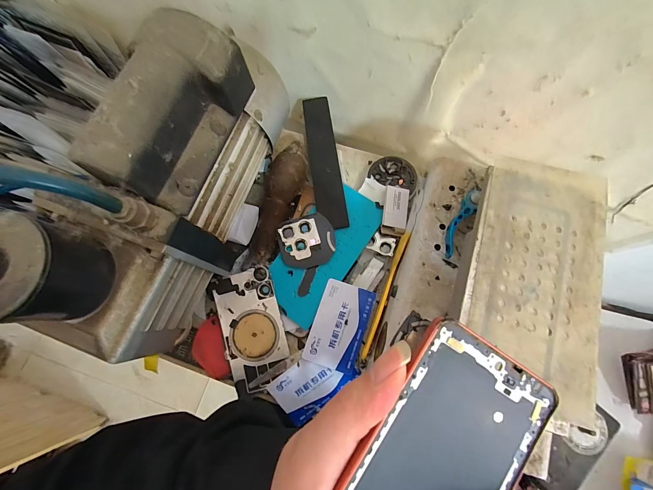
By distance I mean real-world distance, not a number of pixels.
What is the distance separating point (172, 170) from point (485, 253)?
9.06 inches

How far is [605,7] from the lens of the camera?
219mm

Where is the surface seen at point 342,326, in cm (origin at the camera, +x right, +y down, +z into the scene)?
(1.6, 8.3, 30.2)

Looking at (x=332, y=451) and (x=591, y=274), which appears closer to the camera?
(x=332, y=451)

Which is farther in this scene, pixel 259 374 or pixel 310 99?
pixel 310 99

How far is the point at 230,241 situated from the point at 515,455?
11.26 inches

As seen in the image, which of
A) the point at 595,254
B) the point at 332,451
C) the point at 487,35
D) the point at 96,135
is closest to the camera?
the point at 332,451

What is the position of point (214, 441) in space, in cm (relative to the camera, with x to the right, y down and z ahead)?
(-6.4, 11.2, 16.8)

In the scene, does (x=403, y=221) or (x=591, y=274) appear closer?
(x=591, y=274)

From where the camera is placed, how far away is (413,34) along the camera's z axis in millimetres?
283

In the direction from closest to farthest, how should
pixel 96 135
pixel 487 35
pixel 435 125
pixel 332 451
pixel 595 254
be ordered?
1. pixel 332 451
2. pixel 96 135
3. pixel 595 254
4. pixel 487 35
5. pixel 435 125

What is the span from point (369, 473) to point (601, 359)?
0.870 m

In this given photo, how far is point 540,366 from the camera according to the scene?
18.3cm

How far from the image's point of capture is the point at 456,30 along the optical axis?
26.6cm

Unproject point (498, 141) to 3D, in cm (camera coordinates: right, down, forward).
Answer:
(21.2, -12.8, 36.3)

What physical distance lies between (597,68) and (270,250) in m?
0.347

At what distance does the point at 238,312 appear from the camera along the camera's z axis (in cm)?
31.7

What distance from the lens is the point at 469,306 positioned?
19.5cm

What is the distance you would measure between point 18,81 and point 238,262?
1.494ft

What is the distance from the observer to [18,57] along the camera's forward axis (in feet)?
1.409

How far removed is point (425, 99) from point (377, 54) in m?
0.074

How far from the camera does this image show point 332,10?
286 millimetres

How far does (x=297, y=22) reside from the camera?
30.8 cm
